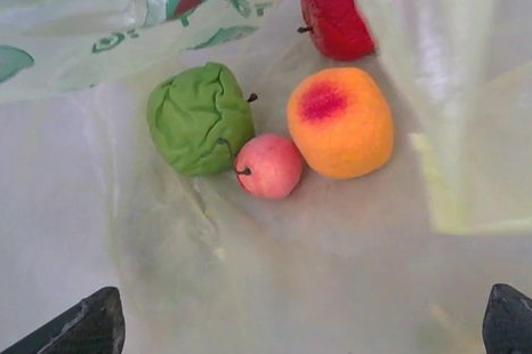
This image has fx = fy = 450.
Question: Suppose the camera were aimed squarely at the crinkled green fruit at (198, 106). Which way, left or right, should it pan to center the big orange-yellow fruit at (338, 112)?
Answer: right

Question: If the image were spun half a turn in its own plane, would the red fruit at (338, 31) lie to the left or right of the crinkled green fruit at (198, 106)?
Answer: left

